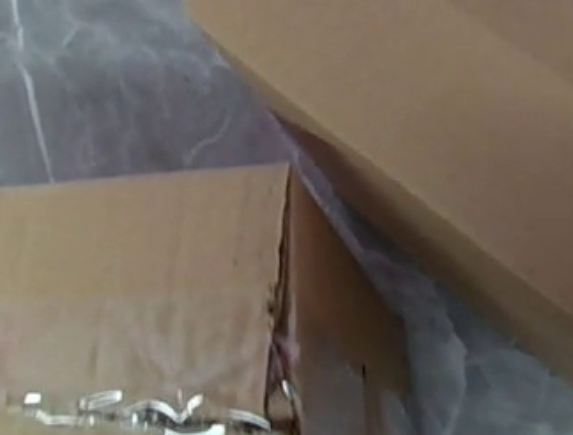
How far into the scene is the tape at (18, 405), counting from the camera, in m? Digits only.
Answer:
0.184
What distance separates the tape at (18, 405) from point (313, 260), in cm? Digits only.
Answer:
9.0
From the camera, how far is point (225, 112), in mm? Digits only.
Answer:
405
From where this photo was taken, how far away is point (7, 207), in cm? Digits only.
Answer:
21.4
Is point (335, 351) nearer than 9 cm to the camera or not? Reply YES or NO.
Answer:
NO
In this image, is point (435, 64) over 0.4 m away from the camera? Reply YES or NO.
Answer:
NO
